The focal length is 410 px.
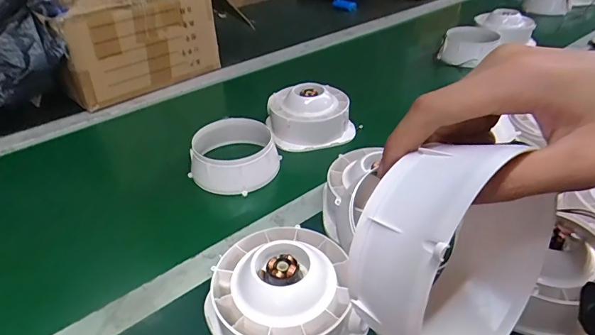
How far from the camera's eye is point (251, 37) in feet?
3.959

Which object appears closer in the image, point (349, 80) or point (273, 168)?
point (273, 168)

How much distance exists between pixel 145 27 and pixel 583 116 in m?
0.708

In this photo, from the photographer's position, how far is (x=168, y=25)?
2.476 ft

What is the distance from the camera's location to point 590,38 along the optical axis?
0.879 metres

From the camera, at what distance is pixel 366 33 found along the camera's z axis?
106.3 cm

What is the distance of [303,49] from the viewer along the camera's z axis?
3.252 ft

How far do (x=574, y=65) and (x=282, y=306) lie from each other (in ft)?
0.860

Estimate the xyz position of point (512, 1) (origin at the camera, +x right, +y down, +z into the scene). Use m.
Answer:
(0.852, -0.659, 1.607)

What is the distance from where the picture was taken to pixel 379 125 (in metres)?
1.539

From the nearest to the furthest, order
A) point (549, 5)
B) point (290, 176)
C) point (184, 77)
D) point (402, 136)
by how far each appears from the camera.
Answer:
point (402, 136)
point (290, 176)
point (184, 77)
point (549, 5)

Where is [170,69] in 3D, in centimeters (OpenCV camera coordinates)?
(-25.0, -19.2, 79.8)

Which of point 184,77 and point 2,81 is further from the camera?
point 184,77

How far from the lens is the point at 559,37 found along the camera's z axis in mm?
1100

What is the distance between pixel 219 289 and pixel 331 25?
3.118 feet

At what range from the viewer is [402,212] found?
18.2cm

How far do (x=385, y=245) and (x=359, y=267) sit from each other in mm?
23

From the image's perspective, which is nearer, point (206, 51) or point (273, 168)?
point (273, 168)

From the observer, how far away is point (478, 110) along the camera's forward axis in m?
0.192

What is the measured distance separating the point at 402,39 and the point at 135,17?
741 mm

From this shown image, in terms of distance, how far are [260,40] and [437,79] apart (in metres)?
0.538

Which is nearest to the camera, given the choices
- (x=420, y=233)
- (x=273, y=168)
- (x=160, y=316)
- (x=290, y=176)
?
(x=420, y=233)

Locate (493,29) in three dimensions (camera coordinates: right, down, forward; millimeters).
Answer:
(441, -312, 917)
